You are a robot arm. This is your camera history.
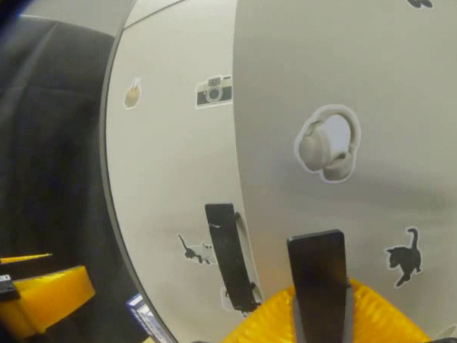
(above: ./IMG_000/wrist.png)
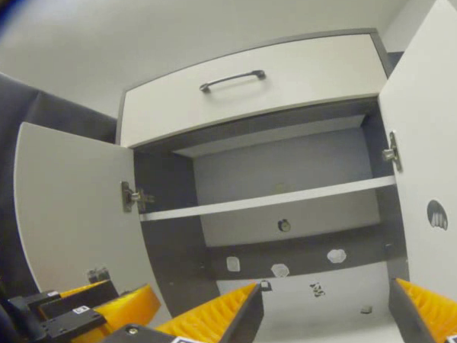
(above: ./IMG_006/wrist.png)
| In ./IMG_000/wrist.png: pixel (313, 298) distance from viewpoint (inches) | 4.2 |
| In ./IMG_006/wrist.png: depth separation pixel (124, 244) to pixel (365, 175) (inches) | 4.5 |
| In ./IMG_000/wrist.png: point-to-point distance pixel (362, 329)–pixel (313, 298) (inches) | 1.5 |
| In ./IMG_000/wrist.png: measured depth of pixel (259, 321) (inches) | 3.7 |
